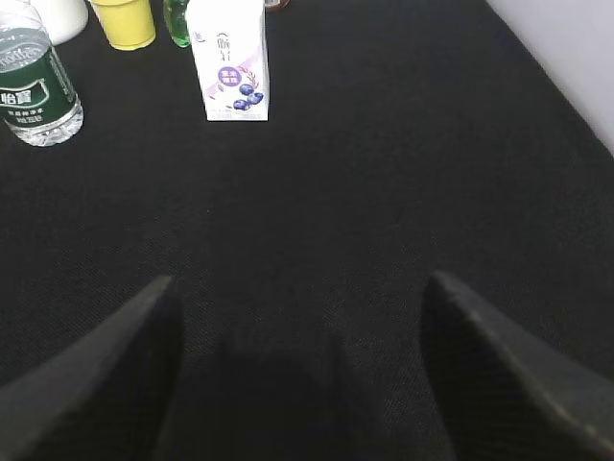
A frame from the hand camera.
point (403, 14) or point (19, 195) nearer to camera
Point (19, 195)
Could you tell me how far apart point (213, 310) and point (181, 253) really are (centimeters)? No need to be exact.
5 centimeters
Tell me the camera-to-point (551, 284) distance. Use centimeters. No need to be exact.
29 centimeters
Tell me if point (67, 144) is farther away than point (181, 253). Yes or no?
Yes
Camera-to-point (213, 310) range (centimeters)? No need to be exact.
28 centimeters
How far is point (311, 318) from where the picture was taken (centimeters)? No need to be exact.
28 centimeters
